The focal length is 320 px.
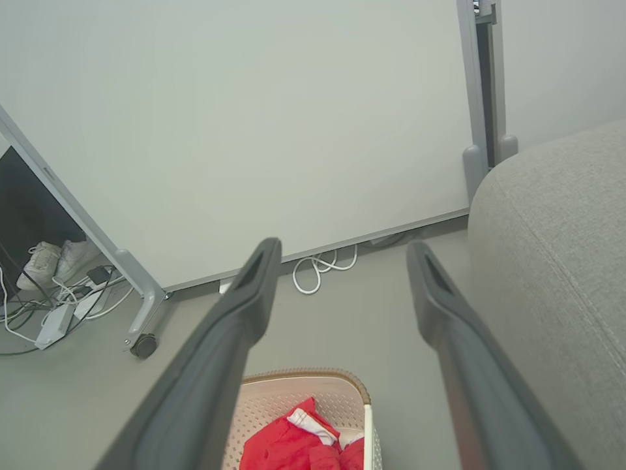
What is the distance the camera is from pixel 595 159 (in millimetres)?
308

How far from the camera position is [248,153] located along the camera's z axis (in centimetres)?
73.5

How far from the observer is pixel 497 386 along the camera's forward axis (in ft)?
0.190

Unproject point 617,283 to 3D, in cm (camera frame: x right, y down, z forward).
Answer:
(22.4, 3.6, 20.8)

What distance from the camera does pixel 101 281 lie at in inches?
52.46

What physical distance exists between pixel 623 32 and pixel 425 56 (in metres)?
0.382

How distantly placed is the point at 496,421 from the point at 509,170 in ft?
1.377

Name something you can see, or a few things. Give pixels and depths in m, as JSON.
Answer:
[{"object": "basket", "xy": [271, 401], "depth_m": 0.534}]

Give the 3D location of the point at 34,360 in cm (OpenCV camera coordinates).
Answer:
(-92.2, 41.6, 110.5)

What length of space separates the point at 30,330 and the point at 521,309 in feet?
5.421

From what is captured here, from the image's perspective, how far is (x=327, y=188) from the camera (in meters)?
0.771

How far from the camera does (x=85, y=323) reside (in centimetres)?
117.7

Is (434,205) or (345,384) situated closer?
(345,384)

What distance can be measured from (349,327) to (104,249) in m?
0.705

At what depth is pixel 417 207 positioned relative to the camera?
0.782 metres

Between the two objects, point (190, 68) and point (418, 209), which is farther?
point (418, 209)

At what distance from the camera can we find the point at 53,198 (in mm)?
1506

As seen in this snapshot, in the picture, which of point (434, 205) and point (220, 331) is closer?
point (220, 331)
